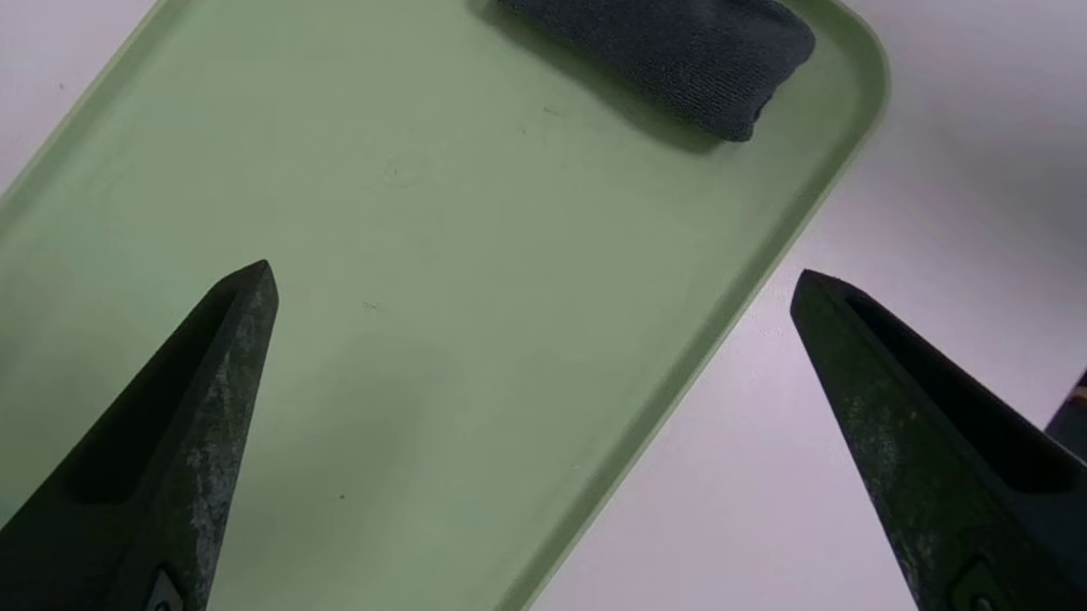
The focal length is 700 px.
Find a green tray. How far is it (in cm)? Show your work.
Pixel: (332, 125)
Edges: (120, 49), (650, 438)
Span in the image = sqrt((650 - 120)^2 + (438 - 49)^2) = 657 px
Real span ≈ 27.6 cm
Distance = focal length * real span / span in the image = 700 * 27.6 / 657 = 29.4 cm
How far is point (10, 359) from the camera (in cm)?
28.7
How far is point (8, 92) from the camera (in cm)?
29.4
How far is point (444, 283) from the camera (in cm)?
29.4
